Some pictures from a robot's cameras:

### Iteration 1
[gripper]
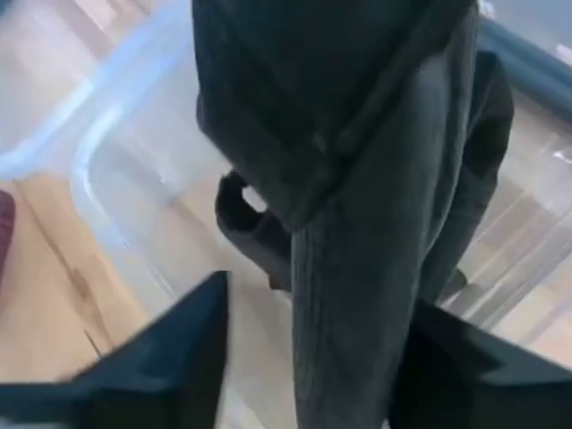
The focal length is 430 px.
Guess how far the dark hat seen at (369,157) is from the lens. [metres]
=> The depth is 0.064m.

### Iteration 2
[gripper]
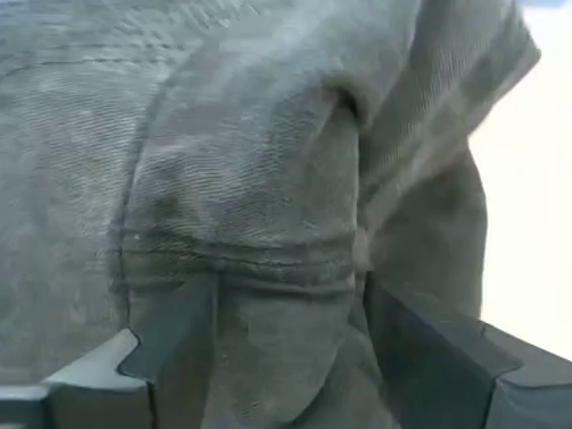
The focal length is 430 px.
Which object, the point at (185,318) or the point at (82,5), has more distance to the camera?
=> The point at (82,5), I'd say.

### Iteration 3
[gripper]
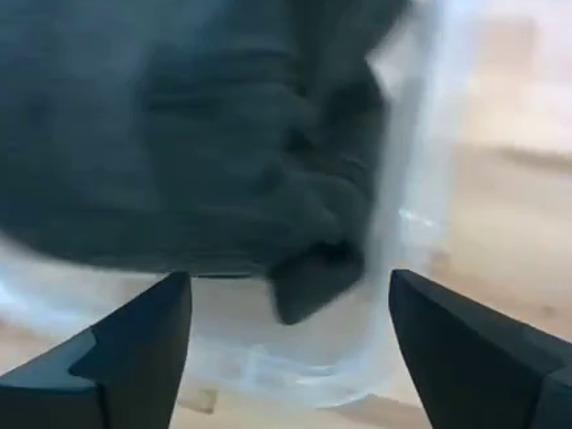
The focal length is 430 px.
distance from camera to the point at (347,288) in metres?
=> Maybe 0.275m.
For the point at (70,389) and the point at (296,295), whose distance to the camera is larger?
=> The point at (296,295) is the farther one.
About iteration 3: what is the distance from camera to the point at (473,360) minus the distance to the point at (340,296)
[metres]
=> -0.211m.
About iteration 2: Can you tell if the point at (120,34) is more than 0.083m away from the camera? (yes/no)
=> yes
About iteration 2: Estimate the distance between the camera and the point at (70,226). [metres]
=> 0.105m, roughly.
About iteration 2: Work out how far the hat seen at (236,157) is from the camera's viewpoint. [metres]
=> I'd say 0.095m.
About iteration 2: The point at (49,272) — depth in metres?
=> 0.107m.
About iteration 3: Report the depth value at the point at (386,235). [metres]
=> Roughly 0.294m from the viewpoint.
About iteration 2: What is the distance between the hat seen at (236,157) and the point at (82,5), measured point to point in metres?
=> Estimated: 0.071m.
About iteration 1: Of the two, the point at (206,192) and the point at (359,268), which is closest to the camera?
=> The nearer one is the point at (359,268).
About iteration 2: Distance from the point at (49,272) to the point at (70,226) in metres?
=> Roughly 0.014m.
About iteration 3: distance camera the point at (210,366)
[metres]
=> It's 0.297m away.
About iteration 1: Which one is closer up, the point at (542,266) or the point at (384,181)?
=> The point at (384,181) is closer to the camera.
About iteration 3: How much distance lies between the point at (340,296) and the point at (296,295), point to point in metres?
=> I get 0.034m.
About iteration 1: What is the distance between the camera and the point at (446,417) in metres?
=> Somewhere near 0.066m.
